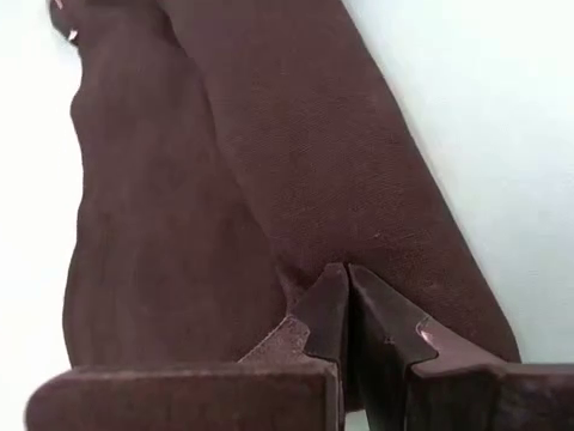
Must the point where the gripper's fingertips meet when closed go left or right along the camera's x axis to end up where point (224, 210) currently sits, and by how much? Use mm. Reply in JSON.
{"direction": "left", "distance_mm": 39}

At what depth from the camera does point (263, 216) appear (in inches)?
5.13

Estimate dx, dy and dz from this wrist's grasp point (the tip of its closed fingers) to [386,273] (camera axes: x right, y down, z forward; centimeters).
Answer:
(1.3, -0.3, 0.5)

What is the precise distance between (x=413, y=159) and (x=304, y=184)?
3.5cm

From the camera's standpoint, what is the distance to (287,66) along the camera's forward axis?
0.433ft

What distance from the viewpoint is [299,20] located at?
5.21 inches

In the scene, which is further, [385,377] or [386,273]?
[386,273]

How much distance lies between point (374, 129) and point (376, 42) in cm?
4.1

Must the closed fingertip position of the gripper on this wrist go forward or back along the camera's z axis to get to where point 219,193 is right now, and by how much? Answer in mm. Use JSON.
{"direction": "forward", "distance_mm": 33}

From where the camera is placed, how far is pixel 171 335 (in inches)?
5.67

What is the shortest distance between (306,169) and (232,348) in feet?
0.215

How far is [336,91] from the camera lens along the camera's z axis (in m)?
0.126

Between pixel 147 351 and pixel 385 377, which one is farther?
pixel 147 351

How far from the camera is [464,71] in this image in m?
0.124

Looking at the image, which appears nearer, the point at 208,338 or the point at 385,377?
the point at 385,377

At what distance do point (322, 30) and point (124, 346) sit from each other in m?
0.138

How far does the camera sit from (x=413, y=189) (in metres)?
0.115

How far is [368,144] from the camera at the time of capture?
12.0 cm

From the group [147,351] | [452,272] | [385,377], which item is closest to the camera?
[385,377]

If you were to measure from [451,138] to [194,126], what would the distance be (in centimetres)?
9.3

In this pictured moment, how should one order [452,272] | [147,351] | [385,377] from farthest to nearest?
[147,351], [452,272], [385,377]

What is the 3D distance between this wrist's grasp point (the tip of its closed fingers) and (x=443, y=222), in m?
0.034

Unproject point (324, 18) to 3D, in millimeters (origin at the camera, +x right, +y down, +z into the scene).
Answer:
(13, -66, 130)

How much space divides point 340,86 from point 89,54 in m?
0.125

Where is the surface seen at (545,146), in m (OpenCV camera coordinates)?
(0.077, -0.021, 0.110)

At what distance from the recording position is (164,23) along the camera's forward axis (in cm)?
16.6

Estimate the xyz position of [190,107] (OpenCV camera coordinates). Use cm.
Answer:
(-3.7, -4.2, 15.2)
